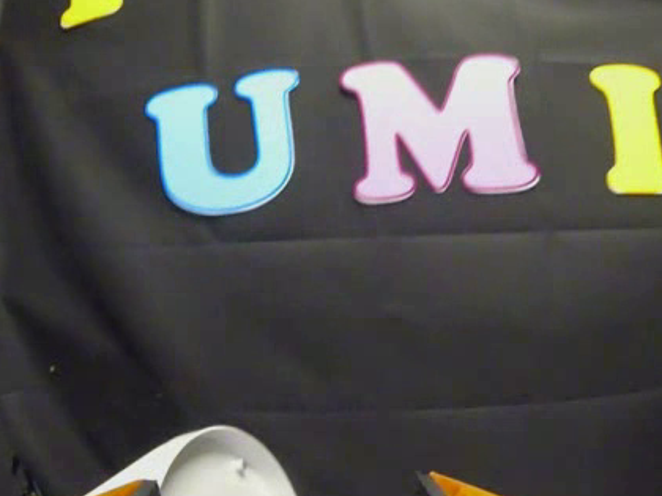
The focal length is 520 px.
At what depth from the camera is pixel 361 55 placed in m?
1.050

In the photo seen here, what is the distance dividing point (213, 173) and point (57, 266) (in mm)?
449

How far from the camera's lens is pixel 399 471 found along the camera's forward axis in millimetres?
977

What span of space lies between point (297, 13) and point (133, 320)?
2.877ft

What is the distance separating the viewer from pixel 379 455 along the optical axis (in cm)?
98.2

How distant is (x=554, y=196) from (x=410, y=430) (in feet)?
2.000

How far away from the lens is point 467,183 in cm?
98.8

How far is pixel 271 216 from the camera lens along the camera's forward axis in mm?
1028

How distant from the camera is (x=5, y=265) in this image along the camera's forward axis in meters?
1.090

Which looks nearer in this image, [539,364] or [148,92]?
[539,364]

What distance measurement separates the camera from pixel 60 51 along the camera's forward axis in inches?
45.86

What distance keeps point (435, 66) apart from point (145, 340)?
91.0 cm

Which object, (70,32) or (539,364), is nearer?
(539,364)

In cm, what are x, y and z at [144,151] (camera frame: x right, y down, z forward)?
(-41.1, -25.0, 108.0)

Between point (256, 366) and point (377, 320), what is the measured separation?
0.883ft

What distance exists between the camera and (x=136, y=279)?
1030 mm

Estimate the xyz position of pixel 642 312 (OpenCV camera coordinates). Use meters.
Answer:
(0.645, 0.141, 0.922)

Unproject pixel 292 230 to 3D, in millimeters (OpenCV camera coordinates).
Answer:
(-76, -40, 1020)

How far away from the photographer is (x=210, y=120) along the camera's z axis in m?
1.069

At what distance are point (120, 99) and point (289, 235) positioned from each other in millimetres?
567
